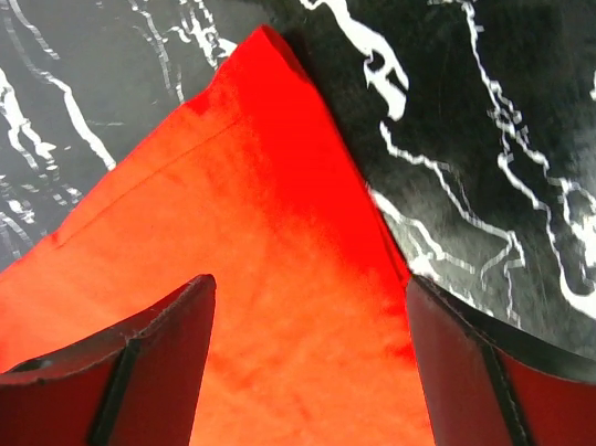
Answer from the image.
the spot at (332, 52) camera depth - 15.9 cm
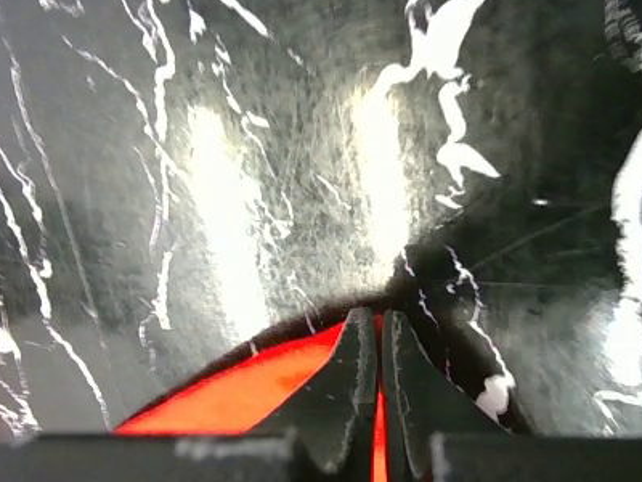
the spot at (458, 90) camera depth - 13.1 cm
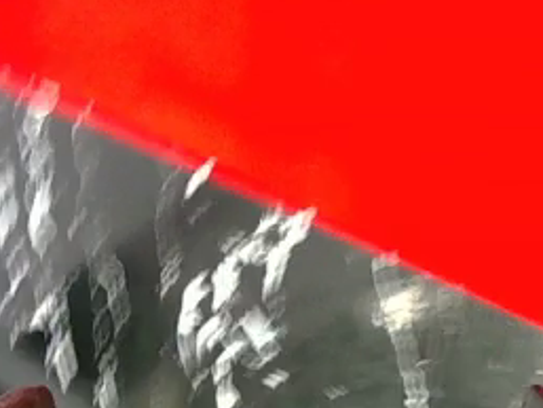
the spot at (512, 351) camera depth - 19.6 cm
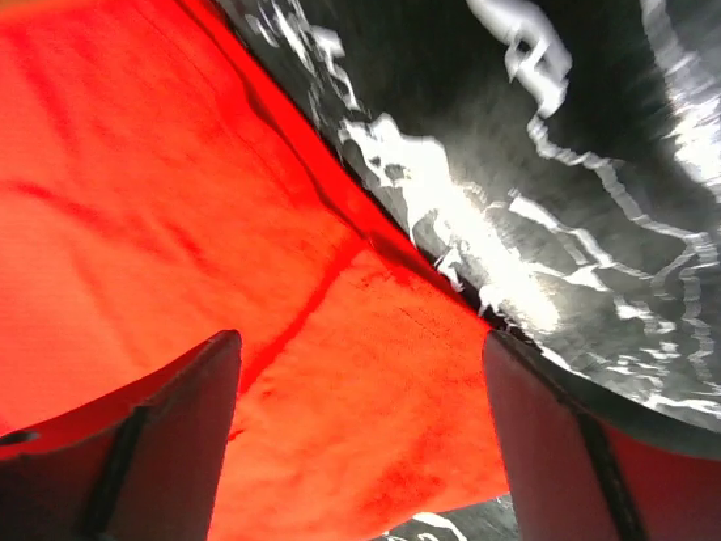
the spot at (219, 273) camera depth - 24.3 cm
